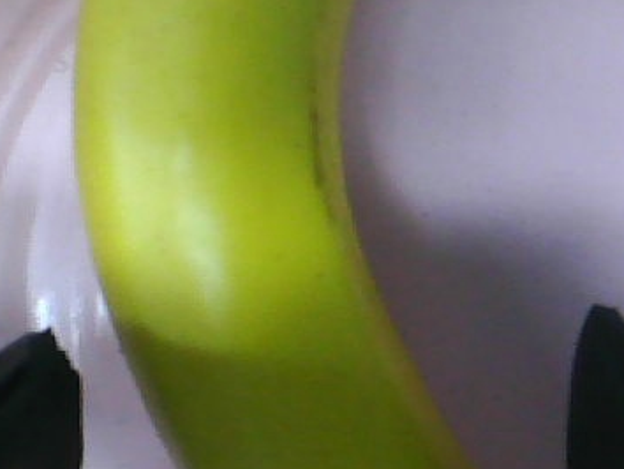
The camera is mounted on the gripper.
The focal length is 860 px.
Ranking the spot at (249,148) and the spot at (623,44) by distance from the camera, which comes out farther?
(1) the spot at (623,44)
(2) the spot at (249,148)
Answer: (1) the spot at (623,44)
Tell me how far into the scene the spot at (566,395) sits, measured from the camera.
(1) 28.6 cm
(2) 52.3 cm
(3) 15.6 cm
Answer: (3) 15.6 cm
What depth does the camera see the spot at (438,402) at?
(1) 23.9 cm
(2) 15.6 cm
Answer: (2) 15.6 cm
What's the range from the camera to the spot at (16,267)?
(1) 30.8 cm
(2) 14.8 cm
Answer: (2) 14.8 cm
Measure how far the spot at (623,44) and the spot at (579,57) are from each other. Measure in cm.
Answer: 0.8 cm
